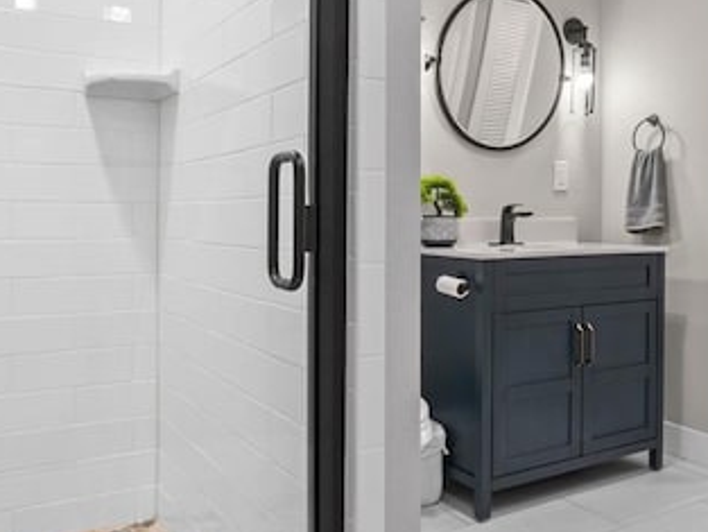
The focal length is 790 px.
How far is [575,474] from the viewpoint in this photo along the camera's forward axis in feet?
10.0

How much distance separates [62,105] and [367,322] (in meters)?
0.96

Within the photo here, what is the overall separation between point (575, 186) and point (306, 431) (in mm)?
2537

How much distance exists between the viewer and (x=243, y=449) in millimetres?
1709

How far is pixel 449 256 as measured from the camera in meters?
2.72

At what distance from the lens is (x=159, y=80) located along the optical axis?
1954 millimetres

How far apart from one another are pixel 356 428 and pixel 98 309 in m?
0.89

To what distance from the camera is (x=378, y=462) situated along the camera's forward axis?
4.44 ft

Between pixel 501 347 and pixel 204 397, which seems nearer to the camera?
pixel 204 397

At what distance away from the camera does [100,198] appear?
77.4 inches

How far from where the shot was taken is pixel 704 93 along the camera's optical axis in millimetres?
3055

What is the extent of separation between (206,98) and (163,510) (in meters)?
1.01

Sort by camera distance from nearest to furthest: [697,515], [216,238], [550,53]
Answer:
[216,238]
[697,515]
[550,53]

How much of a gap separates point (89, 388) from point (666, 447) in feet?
7.96

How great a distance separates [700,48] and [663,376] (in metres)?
1.36

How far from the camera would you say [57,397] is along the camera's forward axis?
1.82 meters

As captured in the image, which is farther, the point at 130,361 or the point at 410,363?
the point at 130,361

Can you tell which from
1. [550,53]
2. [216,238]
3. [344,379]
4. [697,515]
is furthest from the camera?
[550,53]

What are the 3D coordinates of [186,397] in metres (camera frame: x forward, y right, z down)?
(1.93, -0.39, 0.30)

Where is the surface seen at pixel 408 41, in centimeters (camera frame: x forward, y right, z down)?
(135, 10, -39)

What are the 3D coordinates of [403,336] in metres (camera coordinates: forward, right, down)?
(1.37, 0.09, 0.12)

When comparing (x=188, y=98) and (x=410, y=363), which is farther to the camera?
(x=188, y=98)

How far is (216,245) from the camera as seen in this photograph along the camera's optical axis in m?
1.77
